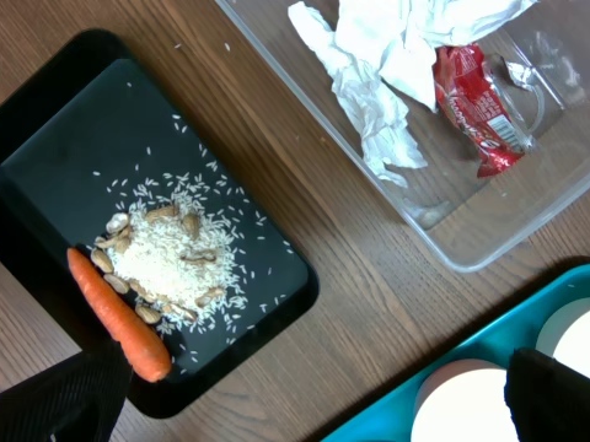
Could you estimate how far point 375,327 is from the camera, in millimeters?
349 millimeters

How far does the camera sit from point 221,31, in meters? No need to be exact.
0.33 meters

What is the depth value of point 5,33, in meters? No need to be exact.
0.34 meters

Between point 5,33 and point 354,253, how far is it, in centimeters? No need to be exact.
34 centimeters

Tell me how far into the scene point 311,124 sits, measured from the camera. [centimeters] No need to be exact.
33 centimeters

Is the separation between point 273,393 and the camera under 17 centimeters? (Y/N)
N

